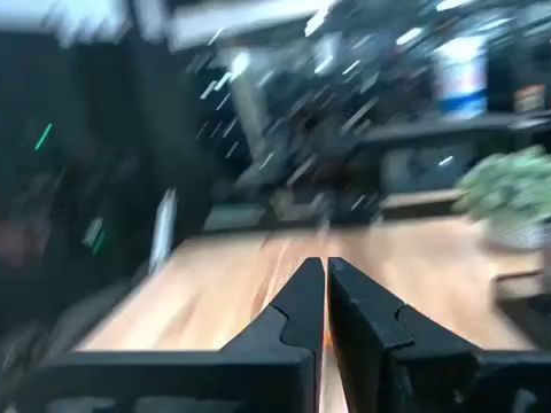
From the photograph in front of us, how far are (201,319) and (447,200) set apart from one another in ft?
1.861

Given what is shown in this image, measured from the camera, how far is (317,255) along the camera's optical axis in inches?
25.14

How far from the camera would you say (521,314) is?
36.8cm

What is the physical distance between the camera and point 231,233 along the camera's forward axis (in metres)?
0.808

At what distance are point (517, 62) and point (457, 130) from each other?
7.278ft

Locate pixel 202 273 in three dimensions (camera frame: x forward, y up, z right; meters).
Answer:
(0.639, -0.114, -0.123)

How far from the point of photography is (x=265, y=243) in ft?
2.407

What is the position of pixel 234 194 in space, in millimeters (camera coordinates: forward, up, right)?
(844, 27, -90)

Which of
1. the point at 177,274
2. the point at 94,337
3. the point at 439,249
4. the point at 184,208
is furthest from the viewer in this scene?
the point at 184,208

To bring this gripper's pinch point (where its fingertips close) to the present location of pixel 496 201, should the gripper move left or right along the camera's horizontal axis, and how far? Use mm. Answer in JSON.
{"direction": "right", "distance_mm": 288}

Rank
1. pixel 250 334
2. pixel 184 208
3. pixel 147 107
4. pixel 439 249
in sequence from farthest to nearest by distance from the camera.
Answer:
pixel 184 208 > pixel 147 107 > pixel 439 249 > pixel 250 334

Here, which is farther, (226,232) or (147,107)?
(226,232)

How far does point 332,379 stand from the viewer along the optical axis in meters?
0.352

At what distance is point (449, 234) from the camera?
2.084 feet

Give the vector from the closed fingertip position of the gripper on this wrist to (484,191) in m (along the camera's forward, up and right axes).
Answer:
(0.407, 0.041, 0.283)

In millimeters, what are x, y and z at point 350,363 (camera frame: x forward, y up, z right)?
(78, -33, 16)

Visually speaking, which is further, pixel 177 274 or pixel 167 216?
pixel 167 216

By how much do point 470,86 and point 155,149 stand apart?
84.9 centimetres

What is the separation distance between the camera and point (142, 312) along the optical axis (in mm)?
536

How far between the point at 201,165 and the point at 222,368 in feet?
2.597

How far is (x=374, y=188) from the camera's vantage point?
1.053m

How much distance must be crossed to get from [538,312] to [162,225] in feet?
2.103

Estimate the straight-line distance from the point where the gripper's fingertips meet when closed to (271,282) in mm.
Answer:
467

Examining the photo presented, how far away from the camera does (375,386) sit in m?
0.063

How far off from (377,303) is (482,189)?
0.526 metres

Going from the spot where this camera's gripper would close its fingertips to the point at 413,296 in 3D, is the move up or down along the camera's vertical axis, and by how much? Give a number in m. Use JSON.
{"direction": "down", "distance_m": 0.096}

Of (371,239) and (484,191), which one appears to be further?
(371,239)
